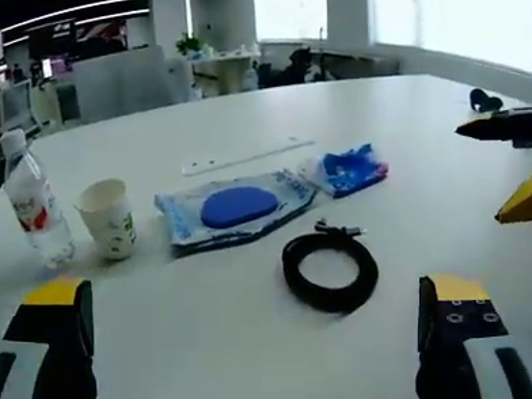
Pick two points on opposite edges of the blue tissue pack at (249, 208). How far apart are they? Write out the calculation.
Actual span ~ 20.0 cm
Opposite edges: (168, 223), (314, 197)
Span in the image = sqrt((314 - 168)**2 + (223 - 197)**2) = 148 px
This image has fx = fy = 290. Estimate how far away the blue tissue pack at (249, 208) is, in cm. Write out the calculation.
Depth = focal length * actual span / span in the image = 290 * 20.0 / 148 = 39.2 cm
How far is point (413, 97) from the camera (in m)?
1.04
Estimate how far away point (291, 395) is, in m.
0.16
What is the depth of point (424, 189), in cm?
41.1
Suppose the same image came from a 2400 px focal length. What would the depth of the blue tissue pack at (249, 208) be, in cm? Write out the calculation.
Depth = focal length * actual span / span in the image = 2400 * 20.0 / 148 = 324.3 cm
